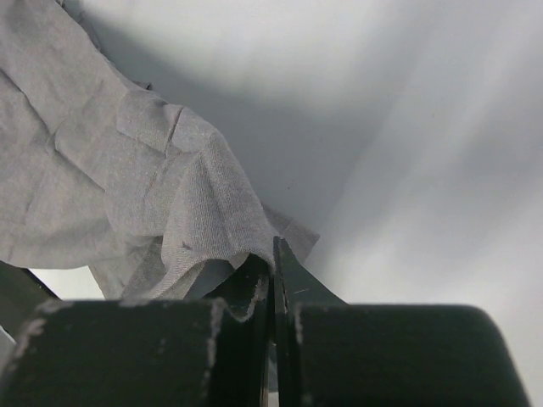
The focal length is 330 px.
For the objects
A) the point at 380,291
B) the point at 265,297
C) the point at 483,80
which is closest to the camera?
the point at 265,297

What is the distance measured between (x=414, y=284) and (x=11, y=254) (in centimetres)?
36.8

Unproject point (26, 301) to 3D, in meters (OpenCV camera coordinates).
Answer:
(-0.343, 0.135, 0.450)

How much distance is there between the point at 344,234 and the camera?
26.1 cm

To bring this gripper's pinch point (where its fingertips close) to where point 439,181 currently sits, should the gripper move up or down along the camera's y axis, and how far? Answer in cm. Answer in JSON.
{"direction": "up", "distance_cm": 3.2}

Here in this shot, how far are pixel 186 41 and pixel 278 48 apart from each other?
0.09 meters

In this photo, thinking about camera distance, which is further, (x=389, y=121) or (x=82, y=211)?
(x=82, y=211)

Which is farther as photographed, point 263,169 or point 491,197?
point 263,169

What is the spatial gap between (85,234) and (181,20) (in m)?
0.21

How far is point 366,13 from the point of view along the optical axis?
0.763 ft

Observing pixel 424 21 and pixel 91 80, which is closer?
pixel 424 21

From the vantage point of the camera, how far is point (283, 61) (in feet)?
0.85

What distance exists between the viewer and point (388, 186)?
0.795ft

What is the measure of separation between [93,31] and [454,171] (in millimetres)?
354

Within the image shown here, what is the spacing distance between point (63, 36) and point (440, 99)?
1.033 ft

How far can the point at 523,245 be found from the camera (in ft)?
0.71

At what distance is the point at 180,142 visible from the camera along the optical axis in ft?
0.71

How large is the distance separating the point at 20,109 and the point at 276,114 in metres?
0.24

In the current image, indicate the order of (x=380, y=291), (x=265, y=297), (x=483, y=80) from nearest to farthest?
(x=265, y=297) < (x=483, y=80) < (x=380, y=291)

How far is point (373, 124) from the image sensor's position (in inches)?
9.43

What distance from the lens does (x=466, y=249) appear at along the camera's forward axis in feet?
0.75

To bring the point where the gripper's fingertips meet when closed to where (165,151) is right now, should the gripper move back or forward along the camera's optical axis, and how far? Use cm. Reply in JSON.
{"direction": "forward", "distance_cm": 8.3}

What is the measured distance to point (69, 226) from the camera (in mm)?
298

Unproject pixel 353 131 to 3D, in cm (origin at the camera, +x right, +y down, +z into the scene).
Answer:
(5.7, -5.3, 24.6)

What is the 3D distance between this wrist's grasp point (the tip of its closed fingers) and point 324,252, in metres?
0.13

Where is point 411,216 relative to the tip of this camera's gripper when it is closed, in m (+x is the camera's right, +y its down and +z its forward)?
(0.098, -0.007, 0.090)

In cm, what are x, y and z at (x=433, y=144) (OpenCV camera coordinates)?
(10.7, -4.0, 22.6)
